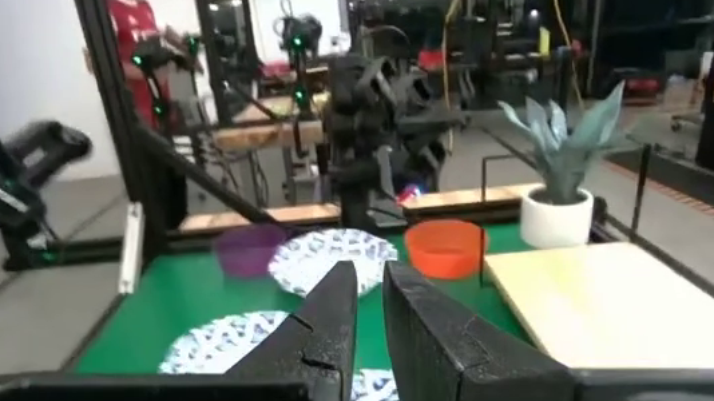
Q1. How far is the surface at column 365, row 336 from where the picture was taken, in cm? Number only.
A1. 45.3

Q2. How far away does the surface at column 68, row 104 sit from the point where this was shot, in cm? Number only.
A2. 322.6

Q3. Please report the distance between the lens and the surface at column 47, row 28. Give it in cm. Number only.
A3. 304.0

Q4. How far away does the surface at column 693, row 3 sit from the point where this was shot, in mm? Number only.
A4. 3272

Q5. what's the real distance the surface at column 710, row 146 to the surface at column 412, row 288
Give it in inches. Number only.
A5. 145.0

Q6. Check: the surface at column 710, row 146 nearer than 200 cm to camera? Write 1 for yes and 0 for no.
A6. 0

